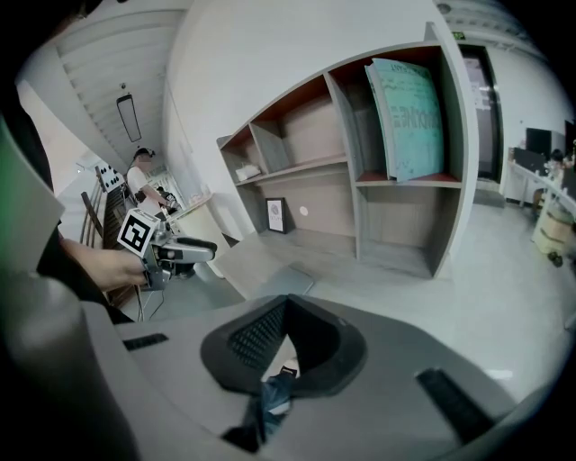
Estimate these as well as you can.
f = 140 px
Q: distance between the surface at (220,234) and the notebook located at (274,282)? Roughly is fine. Approx. 38in
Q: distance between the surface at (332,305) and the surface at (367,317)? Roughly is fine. Approx. 1in
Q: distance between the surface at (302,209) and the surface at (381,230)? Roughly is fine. Approx. 15in
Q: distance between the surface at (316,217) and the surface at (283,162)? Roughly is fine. Approx. 12in
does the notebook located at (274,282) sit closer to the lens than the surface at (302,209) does Yes
